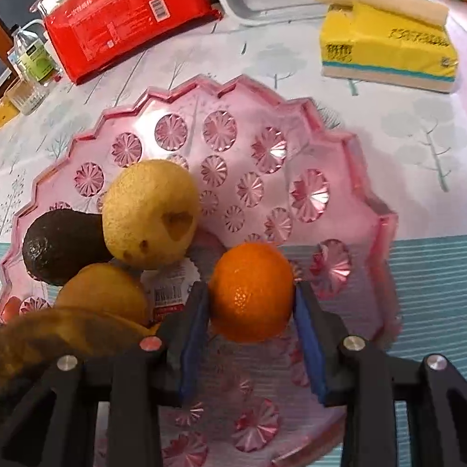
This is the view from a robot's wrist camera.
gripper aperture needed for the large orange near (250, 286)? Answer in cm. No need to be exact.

3 cm.

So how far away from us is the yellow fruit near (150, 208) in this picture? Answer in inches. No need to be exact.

6 in.

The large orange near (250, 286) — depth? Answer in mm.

107 mm.

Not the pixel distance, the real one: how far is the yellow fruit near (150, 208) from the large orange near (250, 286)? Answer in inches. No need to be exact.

3 in.

